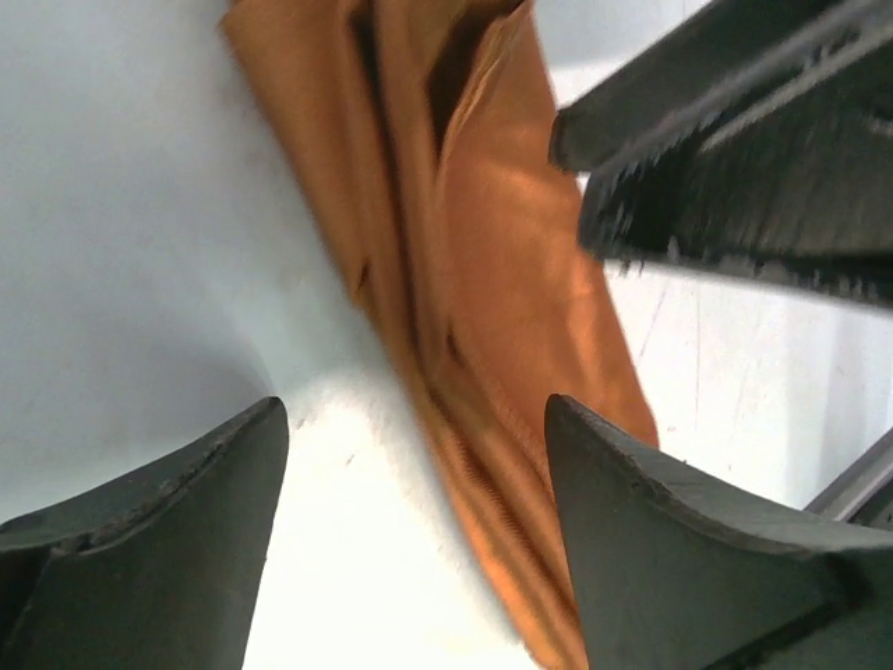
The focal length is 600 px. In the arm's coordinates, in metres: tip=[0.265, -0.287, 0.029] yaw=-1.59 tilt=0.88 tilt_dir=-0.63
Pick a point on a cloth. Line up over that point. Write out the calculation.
Cloth: at (399, 84)
Where the gripper would land: (363, 388)
Gap right in the picture: about 0.001 m
Gap up in the picture: about 0.076 m
Picture right, in the arm's axes = (cos(yaw), sin(yaw)) = (cos(-1.59), sin(-1.59)) = (-0.019, -1.000)
Picture up, in the arm's axes = (-sin(yaw), cos(yaw)) = (1.000, -0.019)
Move = gap right * picture right + gap up * picture up = 0.001 * (-0.019, -1.000) + 0.076 * (1.000, -0.019) = (0.076, -0.002) m
New position = tip + move = (0.265, -0.287) + (0.076, -0.002) = (0.341, -0.289) m
Length of the move = sqrt(0.076^2 + (-0.002)^2) = 0.076 m
Lined up already (within 0.02 m)? 0.076 >= 0.02, so no
